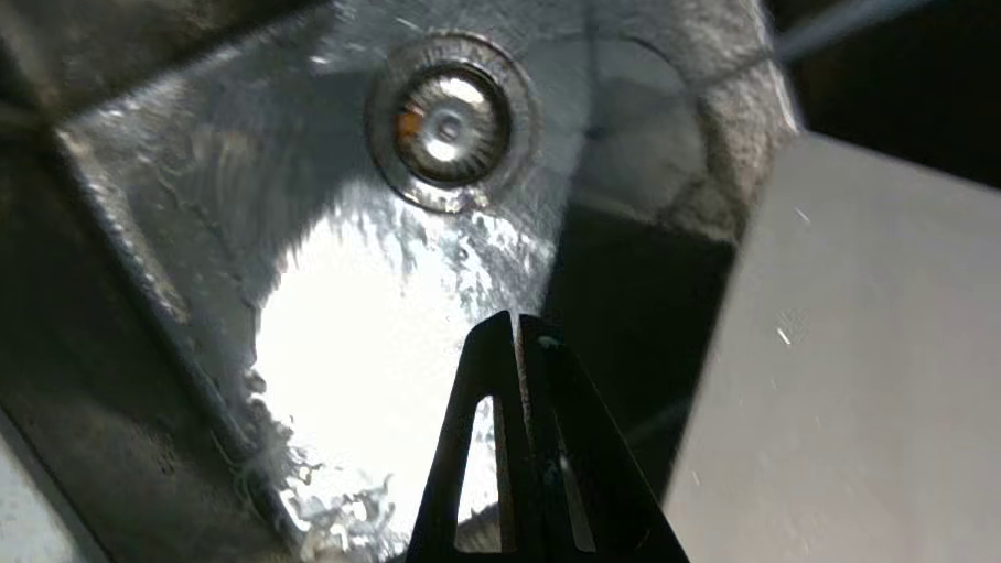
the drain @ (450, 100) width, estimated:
0.11 m
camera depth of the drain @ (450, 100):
0.48 m
